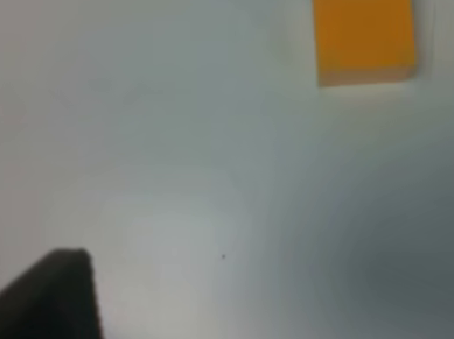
Do you need to move left to be aligned with the plain orange cube @ (x=365, y=44)? Return a boolean.
false
What is the projected distance from the fingertips to the plain orange cube @ (x=365, y=44) along the approach direction in cm?
The forward offset of the plain orange cube @ (x=365, y=44) from the gripper's fingertips along the approach axis is 17.6 cm.
